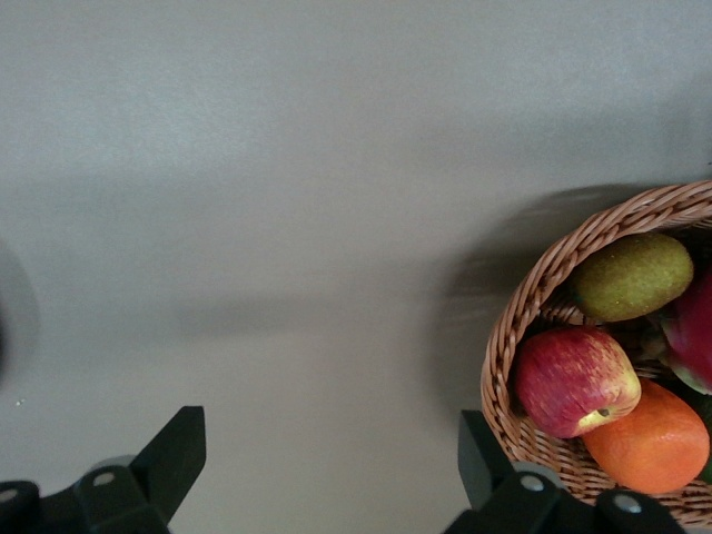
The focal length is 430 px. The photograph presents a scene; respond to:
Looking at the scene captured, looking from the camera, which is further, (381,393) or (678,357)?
(381,393)

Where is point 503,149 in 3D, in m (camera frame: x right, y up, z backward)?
(0.097, 0.083, -0.291)

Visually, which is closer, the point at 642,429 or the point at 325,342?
the point at 642,429

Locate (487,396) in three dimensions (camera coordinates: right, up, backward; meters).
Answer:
(0.083, -0.081, -0.278)

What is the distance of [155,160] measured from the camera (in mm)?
301

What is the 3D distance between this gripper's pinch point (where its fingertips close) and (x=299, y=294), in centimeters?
17.5

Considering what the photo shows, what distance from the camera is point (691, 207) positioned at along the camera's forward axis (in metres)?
0.235

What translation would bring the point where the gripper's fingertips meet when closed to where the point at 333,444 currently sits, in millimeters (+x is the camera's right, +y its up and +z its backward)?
(-13, -88, -209)

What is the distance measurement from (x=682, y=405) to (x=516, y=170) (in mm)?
192

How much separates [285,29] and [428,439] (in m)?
0.331

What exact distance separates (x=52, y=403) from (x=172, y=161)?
244 millimetres

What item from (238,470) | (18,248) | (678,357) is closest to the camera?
(678,357)

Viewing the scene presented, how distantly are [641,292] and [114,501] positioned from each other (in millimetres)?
266

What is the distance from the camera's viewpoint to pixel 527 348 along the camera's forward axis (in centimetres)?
28.3

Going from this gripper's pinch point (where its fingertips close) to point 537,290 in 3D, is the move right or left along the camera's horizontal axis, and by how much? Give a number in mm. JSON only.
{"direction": "right", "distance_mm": 115}

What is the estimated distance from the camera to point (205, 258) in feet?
1.059

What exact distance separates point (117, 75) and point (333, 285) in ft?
0.669

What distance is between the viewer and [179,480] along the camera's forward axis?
0.425 feet

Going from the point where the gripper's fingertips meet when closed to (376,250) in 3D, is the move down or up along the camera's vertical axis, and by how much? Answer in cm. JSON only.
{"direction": "up", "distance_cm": 7.8}

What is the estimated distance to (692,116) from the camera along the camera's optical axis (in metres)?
0.279

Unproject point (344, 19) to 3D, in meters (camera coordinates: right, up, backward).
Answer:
(-0.010, 0.159, -0.269)

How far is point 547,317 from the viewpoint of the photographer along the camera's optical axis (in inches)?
12.20

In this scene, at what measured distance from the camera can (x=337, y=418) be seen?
1.197 feet

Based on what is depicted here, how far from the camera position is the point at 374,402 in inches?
14.10

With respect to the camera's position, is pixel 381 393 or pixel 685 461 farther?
pixel 381 393

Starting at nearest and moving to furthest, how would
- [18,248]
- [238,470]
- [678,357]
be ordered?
[678,357]
[18,248]
[238,470]

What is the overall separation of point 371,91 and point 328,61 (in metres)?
0.033
